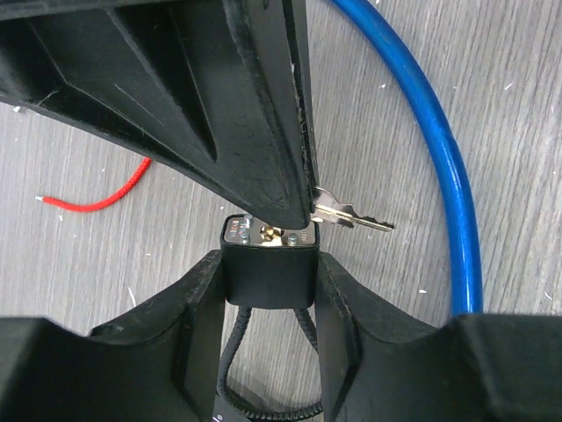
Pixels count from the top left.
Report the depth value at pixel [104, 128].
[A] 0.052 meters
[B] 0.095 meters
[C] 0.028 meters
[B] 0.095 meters
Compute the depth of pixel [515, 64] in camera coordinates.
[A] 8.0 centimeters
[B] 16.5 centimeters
[B] 16.5 centimeters
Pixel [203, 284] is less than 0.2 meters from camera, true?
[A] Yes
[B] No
[A] Yes
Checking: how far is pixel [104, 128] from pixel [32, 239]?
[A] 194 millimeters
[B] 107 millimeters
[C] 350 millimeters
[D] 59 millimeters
[C] 350 millimeters
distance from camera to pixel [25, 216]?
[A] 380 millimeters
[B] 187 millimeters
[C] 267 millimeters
[A] 380 millimeters
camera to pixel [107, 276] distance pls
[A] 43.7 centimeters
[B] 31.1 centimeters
[B] 31.1 centimeters
